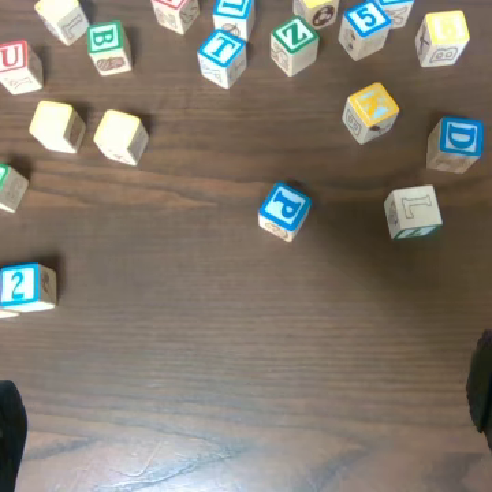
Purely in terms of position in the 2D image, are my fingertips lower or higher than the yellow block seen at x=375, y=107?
The fingertips are lower in the 2D image.
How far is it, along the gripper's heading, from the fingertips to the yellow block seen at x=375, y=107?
Something like 28.3 cm.
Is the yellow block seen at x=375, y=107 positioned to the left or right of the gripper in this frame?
Should be right.
